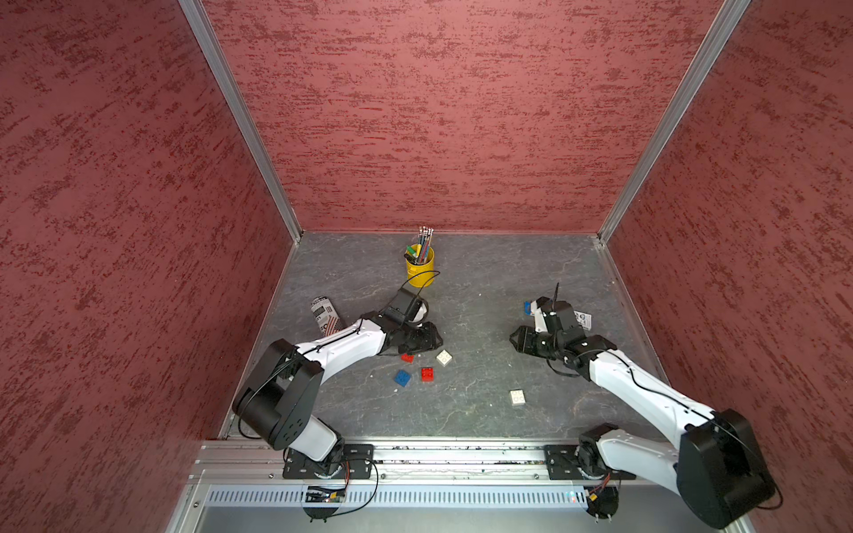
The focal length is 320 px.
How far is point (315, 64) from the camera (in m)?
0.810
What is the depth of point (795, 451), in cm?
60.4
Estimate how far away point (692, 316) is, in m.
0.845
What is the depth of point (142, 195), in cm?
61.0
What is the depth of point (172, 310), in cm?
68.2
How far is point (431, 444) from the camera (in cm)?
79.3
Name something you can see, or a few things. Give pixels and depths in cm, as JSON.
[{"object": "blue small lego brick", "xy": [402, 377], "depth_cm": 87.3}, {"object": "white slotted cable duct", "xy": [271, 497], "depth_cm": 71.6}, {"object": "yellow pen cup", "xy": [420, 276], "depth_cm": 102.1}, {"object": "pens bundle in cup", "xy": [417, 254], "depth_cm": 101.8}, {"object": "small striped can", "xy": [327, 318], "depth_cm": 96.2}]
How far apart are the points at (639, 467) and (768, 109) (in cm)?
75.3
